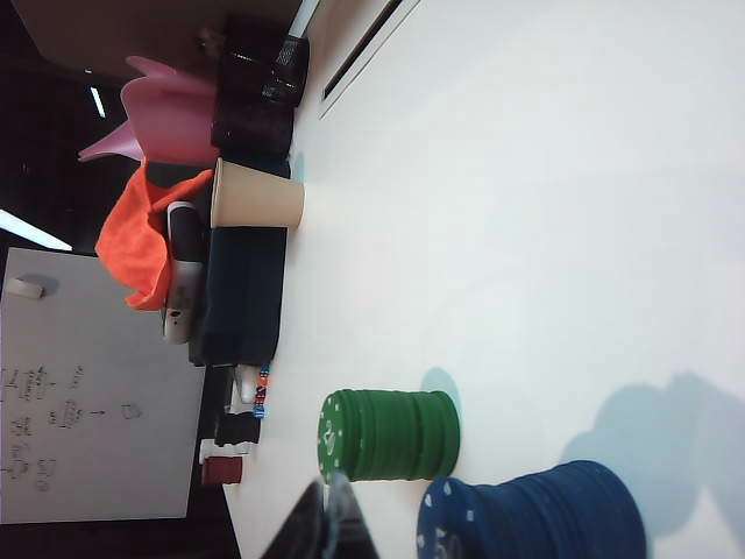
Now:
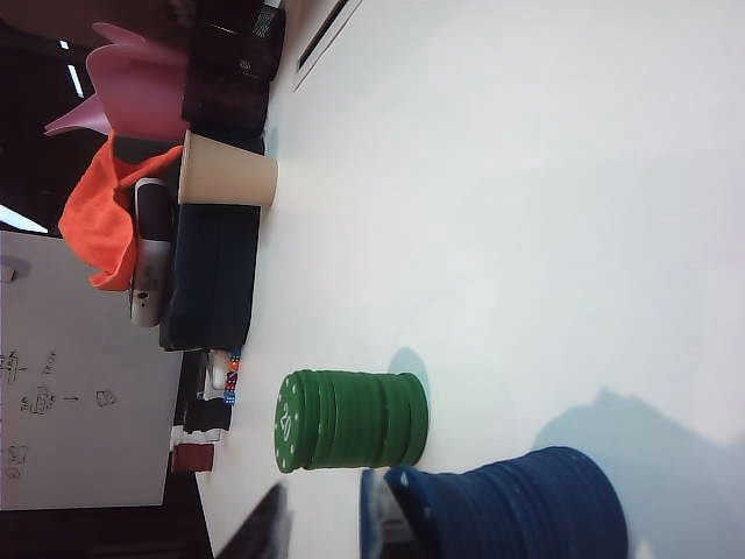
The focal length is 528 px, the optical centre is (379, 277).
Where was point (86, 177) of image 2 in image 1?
[121, 202]
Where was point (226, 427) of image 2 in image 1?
[255, 441]
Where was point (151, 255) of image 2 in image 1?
[184, 275]
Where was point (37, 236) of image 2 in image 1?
[65, 255]
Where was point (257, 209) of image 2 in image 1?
[284, 229]
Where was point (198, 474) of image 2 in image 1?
[226, 486]
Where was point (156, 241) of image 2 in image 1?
[189, 262]
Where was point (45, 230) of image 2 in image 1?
[70, 247]
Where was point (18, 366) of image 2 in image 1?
[46, 381]
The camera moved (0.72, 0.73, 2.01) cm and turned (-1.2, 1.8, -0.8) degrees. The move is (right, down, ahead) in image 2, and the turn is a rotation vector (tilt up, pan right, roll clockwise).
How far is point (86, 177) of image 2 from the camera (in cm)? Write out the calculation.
Same point in image 1: (121, 202)
Lens distortion: small
Without the rotation = (121, 202) rotated by (1.2, -1.8, 0.8) degrees = (100, 186)
Disparity in x = 100 - 86 = 14 px
Pixels from centre = 100 - 379 = -279 px
Depth = (focal length * move right - pixels from centre * move ahead) / disparity = (528 * 0.72 - (-279) * 2.01) / 14 = (380.16 - (-560.79)) / 14 = 940.95 / 14 = 67.2 cm
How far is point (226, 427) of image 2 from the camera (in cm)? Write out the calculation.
Same point in image 1: (255, 441)
Lens distortion: small
Without the rotation = (255, 441) rotated by (1.2, -1.8, 0.8) degrees = (236, 428)
Disparity in x = 236 - 226 = 10 px
Pixels from centre = 236 - 379 = -143 px
Depth = (focal length * move right - pixels from centre * move ahead) / disparity = (528 * 0.72 - (-143) * 2.01) / 10 = (380.16 - (-287.43)) / 10 = 667.59 / 10 = 66.8 cm
